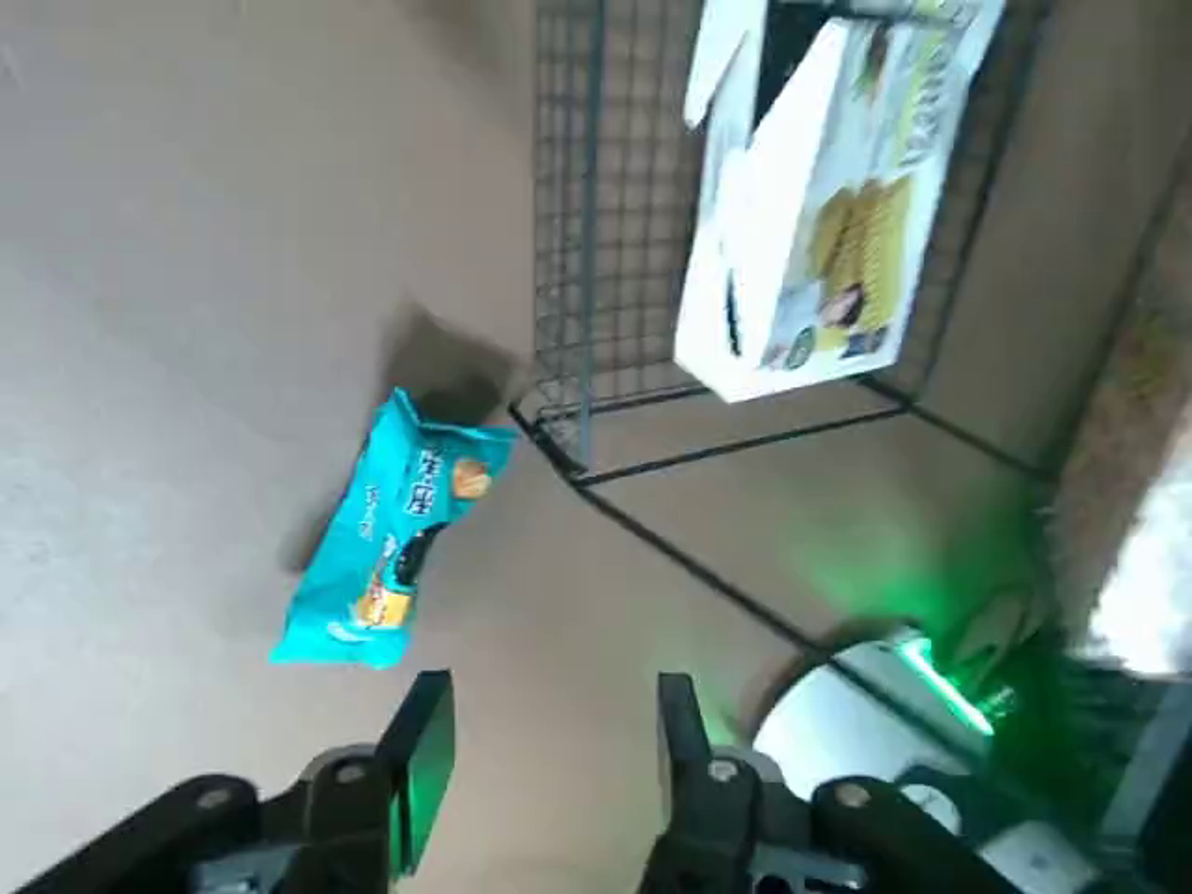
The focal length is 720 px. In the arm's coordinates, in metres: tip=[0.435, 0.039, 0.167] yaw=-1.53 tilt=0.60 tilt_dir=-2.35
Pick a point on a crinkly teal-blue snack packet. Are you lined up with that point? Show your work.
Crinkly teal-blue snack packet: at (382, 541)
Where the gripper would land if it went straight down: (423, 444)
Offset right in the image ≈ -0.019 m
Offset up in the image ≈ -0.035 m
Image right, in the arm's axes = (cos(yaw), sin(yaw)) = (cos(-1.53), sin(-1.53)) = (0.041, -0.999)
Image up, in the arm's axes = (-sin(yaw), cos(yaw)) = (0.999, 0.041)
Move = offset right * image right + offset up * image up = -0.019 * (0.041, -0.999) + (-0.035) * (0.999, 0.041) = (-0.036, 0.018) m
New position = tip + move = (0.435, 0.039) + (-0.036, 0.018) = (0.399, 0.057) m
Distance to move = sqrt((-0.036)^2 + 0.018^2) = 0.040 m
Lined up (within 0.02 m)? 0.040 >= 0.02, so no
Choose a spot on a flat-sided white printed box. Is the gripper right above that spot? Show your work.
Flat-sided white printed box: at (839, 244)
Where the gripper would land if it went straight down: (423, 444)
Offset right in the image ≈ 0.157 m
Offset up in the image ≈ 0.055 m
Image right, in the arm's axes = (cos(yaw), sin(yaw)) = (cos(-1.53), sin(-1.53)) = (0.041, -0.999)
Image up, in the arm's axes = (-sin(yaw), cos(yaw)) = (0.999, 0.041)
Move = offset right * image right + offset up * image up = 0.157 * (0.041, -0.999) + 0.055 * (0.999, 0.041) = (0.061, -0.155) m
New position = tip + move = (0.435, 0.039) + (0.061, -0.155) = (0.496, -0.116) m
Distance to move = sqrt(0.061^2 + (-0.155)^2) = 0.167 m
Lined up (within 0.02 m)? 0.167 >= 0.02, so no
